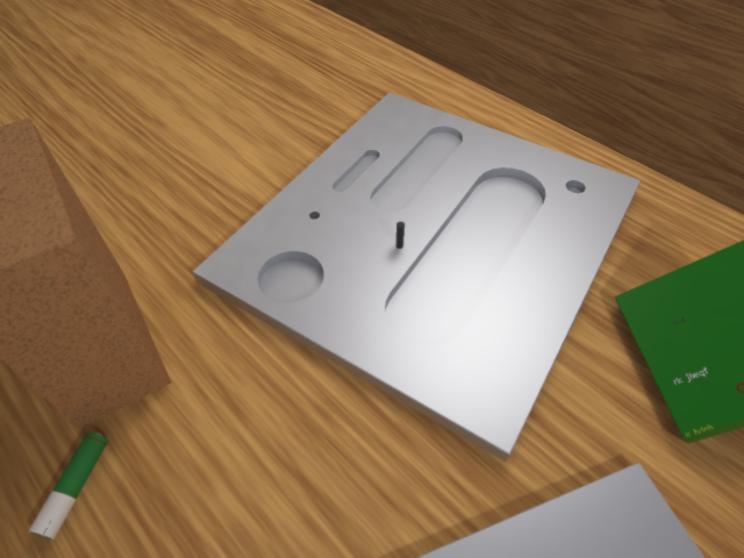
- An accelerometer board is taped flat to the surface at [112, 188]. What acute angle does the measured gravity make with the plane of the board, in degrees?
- roughly 90°
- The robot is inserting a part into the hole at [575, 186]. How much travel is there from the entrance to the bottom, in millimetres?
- roughly 6 millimetres
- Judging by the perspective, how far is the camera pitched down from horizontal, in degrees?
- roughly 52°
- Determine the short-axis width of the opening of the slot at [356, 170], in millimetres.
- roughly 11 millimetres
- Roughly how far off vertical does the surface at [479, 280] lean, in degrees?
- roughly 90°
